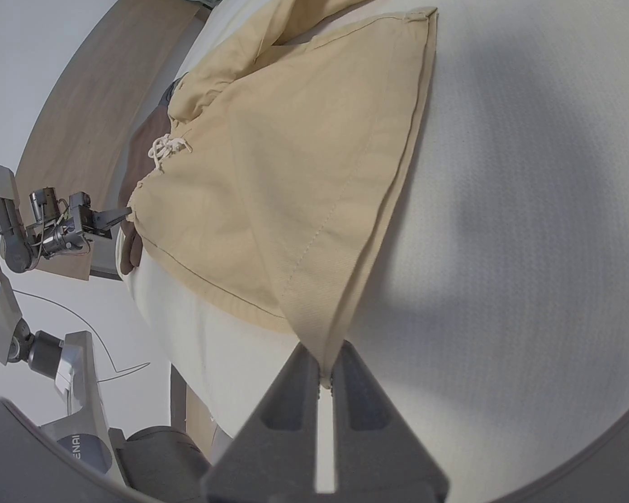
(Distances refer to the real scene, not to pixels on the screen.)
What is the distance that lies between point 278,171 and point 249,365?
5.47 inches

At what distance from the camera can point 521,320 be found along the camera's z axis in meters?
0.068

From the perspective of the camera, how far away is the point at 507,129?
2.91 inches

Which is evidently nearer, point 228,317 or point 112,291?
point 228,317

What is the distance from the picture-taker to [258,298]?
155mm

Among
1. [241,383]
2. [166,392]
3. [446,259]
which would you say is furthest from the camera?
[166,392]

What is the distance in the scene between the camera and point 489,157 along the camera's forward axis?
0.262 feet

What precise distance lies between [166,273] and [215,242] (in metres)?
0.196

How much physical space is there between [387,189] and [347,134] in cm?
4.5

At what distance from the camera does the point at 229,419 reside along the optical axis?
177mm

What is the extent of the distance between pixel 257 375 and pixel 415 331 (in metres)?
0.116

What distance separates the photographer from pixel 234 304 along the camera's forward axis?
167mm

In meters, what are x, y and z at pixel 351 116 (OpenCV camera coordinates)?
(0.021, -0.078, 0.122)

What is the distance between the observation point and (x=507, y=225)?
7.5cm

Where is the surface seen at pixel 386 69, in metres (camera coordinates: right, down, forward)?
(0.043, -0.107, 0.110)

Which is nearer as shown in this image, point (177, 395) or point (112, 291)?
point (112, 291)

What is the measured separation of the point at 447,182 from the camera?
0.301 ft

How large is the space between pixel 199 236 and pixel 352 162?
154 mm

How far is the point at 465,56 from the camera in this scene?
8.4cm

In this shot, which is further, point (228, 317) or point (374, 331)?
point (228, 317)

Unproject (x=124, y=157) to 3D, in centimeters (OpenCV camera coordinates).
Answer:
(-78.1, -35.4, 74.6)

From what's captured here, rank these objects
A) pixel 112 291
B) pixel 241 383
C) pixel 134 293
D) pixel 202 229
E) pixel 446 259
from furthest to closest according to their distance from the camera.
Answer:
1. pixel 112 291
2. pixel 134 293
3. pixel 202 229
4. pixel 241 383
5. pixel 446 259

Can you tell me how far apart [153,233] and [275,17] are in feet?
0.909
